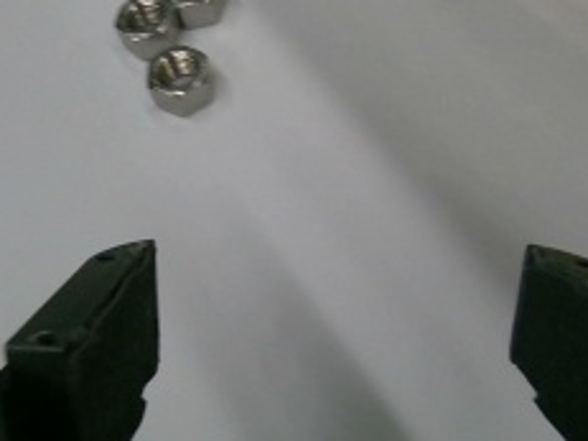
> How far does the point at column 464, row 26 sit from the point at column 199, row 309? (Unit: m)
About 0.135 m.
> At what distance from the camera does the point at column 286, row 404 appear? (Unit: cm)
Its depth is about 15.2 cm.
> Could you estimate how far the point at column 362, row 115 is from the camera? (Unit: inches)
About 7.4 in from the camera.
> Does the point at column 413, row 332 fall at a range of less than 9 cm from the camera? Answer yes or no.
No.
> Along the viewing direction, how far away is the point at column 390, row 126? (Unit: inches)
7.3 in from the camera.
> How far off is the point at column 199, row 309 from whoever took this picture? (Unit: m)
The point at column 199, row 309 sits about 0.166 m away.
